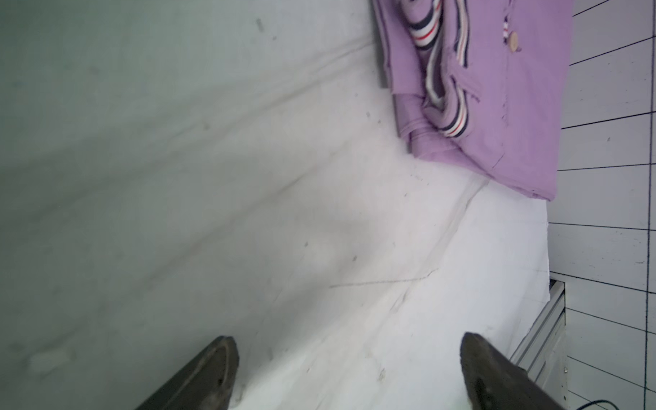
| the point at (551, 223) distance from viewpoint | 0.39 meters |
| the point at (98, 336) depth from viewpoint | 0.07 meters |
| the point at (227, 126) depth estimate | 0.09 meters |
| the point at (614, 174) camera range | 0.33 meters |
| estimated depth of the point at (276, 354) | 0.11 meters |
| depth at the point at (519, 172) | 0.21 meters |
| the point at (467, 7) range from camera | 0.14 meters |
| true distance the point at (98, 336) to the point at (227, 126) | 0.07 meters |
